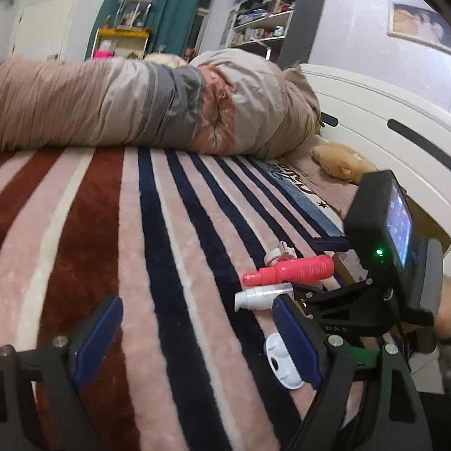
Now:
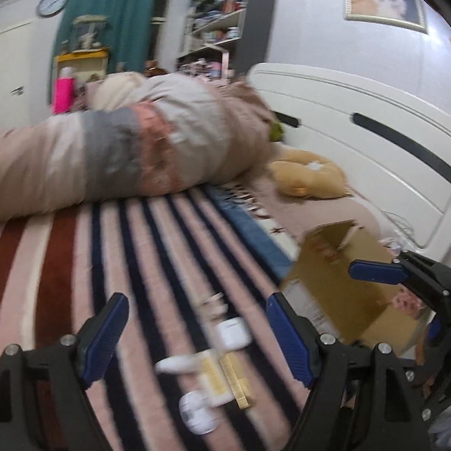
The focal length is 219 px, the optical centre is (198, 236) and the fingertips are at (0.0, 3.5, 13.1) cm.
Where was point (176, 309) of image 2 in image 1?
[243, 245]
